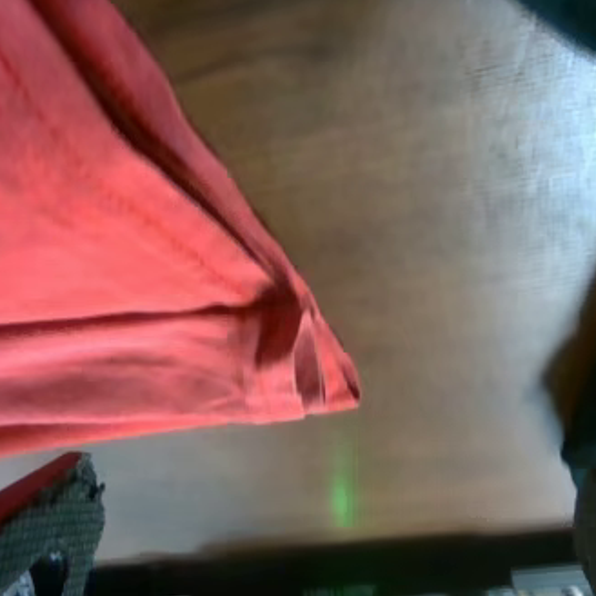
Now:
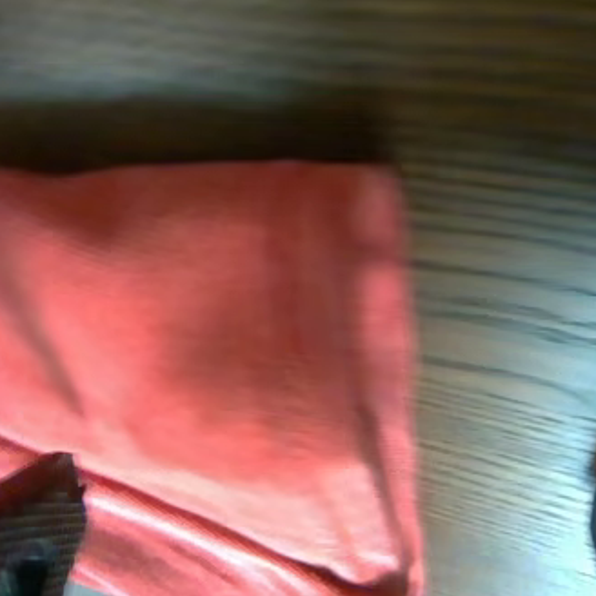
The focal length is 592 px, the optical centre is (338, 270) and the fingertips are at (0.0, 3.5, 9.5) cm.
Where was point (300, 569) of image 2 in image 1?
[198, 315]
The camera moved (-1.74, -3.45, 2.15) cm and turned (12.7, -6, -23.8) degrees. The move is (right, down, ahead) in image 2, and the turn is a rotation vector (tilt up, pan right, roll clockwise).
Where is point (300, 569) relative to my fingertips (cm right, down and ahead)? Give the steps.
Same point in image 1: (198, 315)
Lens distortion: small
Corrected for the turn = (198, 315) rotated by (-12.7, 6, 23.8) degrees = (224, 396)
Disparity in y = 396 - 569 = -173 px
Pixels from centre = 396 - 270 = 126 px
Depth = (focal length * move down - pixels from centre * move ahead) / disparity = (592 * (-3.45) - 126 * 2.15) / (-173) = (-2042.4 - 270.9) / (-173) = -2313.3 / (-173) = 13.4 cm
Right of the camera = (x - centre x) * depth / focal length = (300 - 338) * 13.4 / 592 = -0.9 cm
Down from the camera = (y - centre y) * depth / focal length = (569 - 270) * 13.4 / 592 = 6.8 cm
Offset = (right, down, depth) - fingertips = (-0.9, 6.8, 13.4) - (0.0, 3.5, 9.5) = (-0.9, 3.3, 3.9) cm
Between the fingers? no
